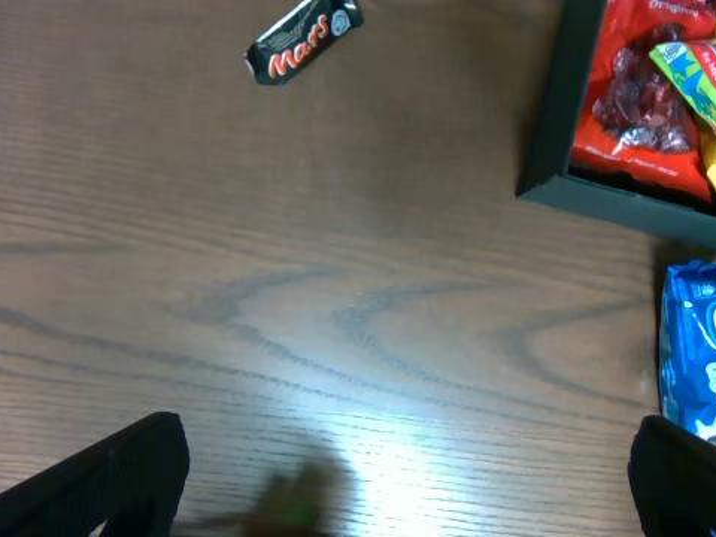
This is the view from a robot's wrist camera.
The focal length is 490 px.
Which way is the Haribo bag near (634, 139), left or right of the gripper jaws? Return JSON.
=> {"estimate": "right"}
